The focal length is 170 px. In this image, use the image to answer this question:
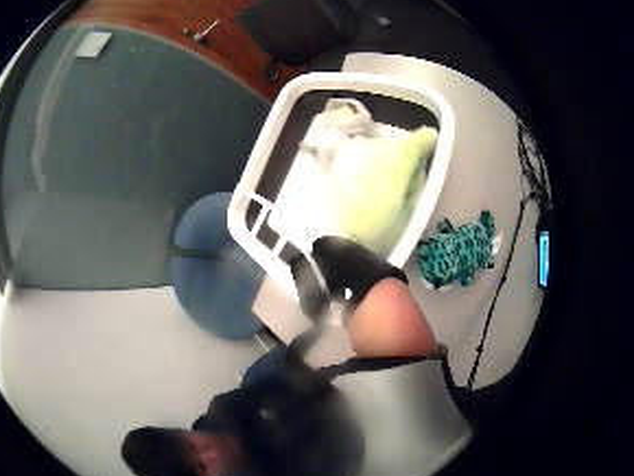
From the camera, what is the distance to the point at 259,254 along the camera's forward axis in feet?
0.918

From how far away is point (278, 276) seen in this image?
0.262 meters

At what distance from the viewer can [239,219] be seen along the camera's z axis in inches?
12.78

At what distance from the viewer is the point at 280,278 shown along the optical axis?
261 millimetres
